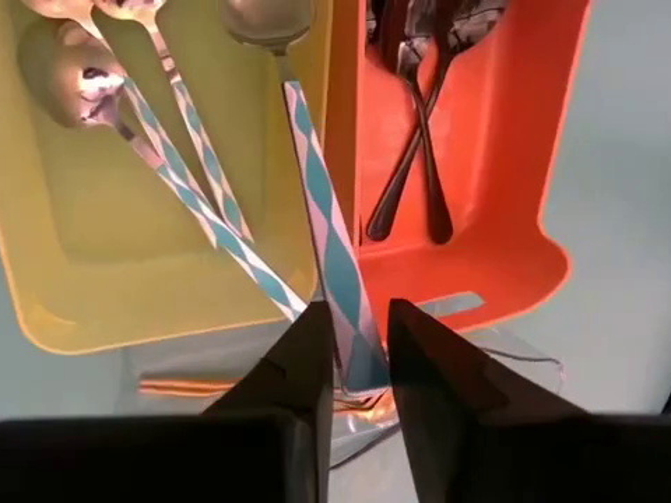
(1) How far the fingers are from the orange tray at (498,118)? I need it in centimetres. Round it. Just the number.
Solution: 23
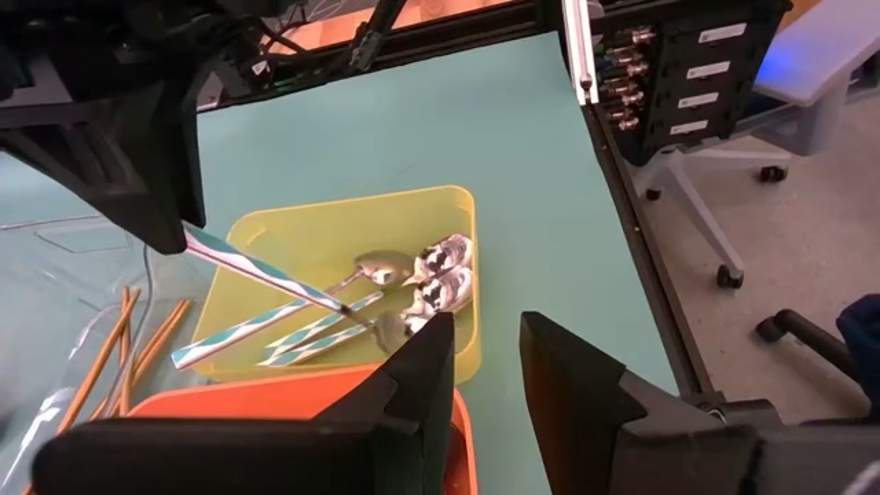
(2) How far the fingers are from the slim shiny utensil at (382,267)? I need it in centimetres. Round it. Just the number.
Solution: 23
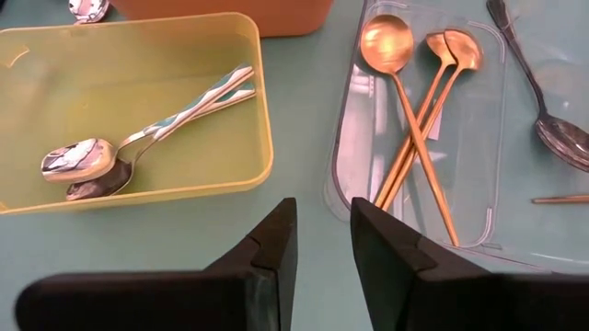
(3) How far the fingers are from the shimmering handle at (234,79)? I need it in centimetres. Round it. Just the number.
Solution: 17
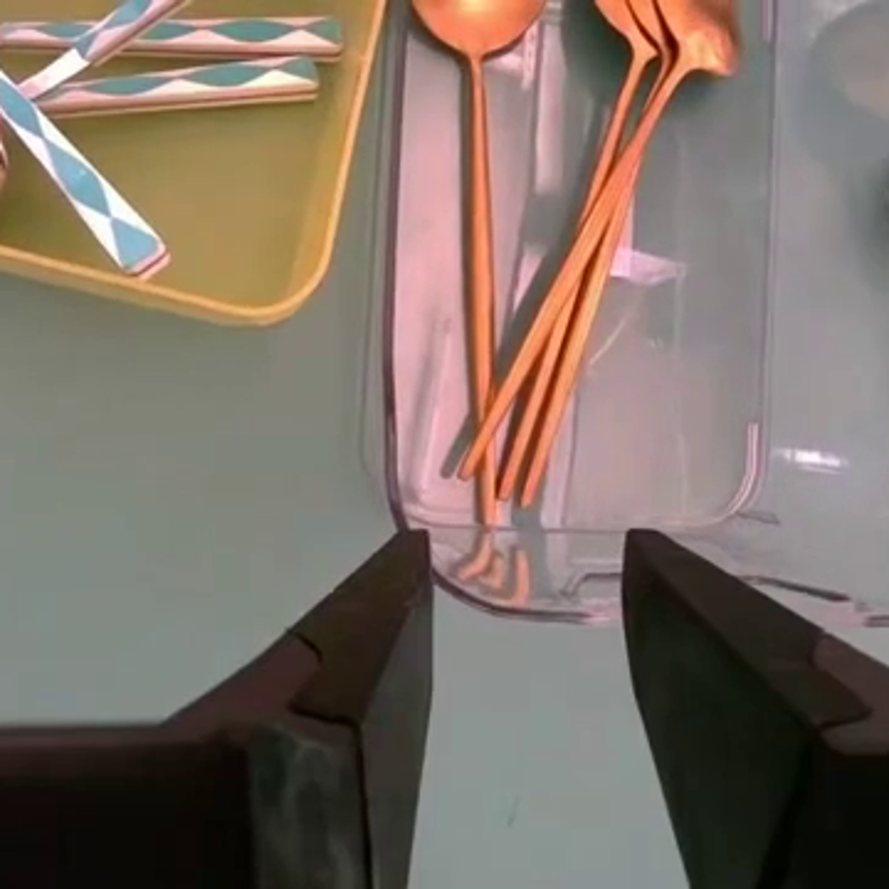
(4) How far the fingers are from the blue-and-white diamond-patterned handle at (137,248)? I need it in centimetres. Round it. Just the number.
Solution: 14
